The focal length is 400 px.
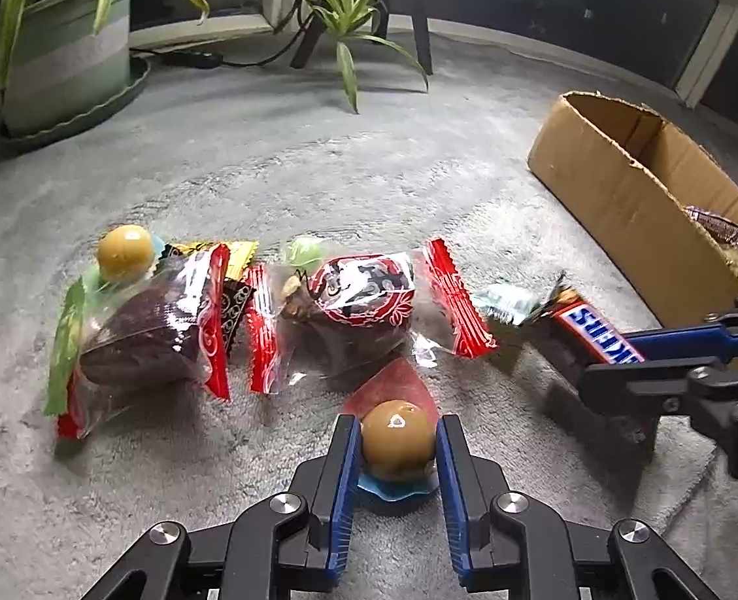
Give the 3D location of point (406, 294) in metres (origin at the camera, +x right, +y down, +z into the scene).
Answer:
(0.013, -0.002, 0.141)

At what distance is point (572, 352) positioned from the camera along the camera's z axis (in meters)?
0.13

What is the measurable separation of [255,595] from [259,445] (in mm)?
79

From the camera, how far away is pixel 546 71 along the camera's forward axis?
45.8 centimetres

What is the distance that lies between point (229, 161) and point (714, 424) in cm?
25.4

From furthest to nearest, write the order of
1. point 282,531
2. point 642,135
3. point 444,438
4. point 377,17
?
point 377,17 > point 642,135 > point 444,438 > point 282,531

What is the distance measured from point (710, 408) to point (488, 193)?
186 millimetres

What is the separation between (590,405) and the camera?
126 mm

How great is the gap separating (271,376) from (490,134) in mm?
254

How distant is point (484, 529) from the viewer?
7.1 cm

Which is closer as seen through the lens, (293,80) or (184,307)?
(184,307)

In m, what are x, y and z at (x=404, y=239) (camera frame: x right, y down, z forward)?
(0.017, -0.030, 0.197)

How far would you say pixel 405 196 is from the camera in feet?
0.72

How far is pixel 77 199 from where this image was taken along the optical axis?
7.42 inches

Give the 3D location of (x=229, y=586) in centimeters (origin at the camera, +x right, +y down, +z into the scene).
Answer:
(-2.5, 4.8, 5.3)

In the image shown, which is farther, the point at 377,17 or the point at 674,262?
the point at 377,17

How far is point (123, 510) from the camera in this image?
0.342 feet

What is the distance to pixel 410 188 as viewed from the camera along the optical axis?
0.734 feet

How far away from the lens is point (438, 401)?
0.15 m

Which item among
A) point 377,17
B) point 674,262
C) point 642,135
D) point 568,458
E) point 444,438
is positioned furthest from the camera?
point 377,17

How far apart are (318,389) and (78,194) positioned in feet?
0.63

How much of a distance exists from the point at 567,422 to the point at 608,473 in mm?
29

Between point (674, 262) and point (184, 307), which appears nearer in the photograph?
point (184, 307)
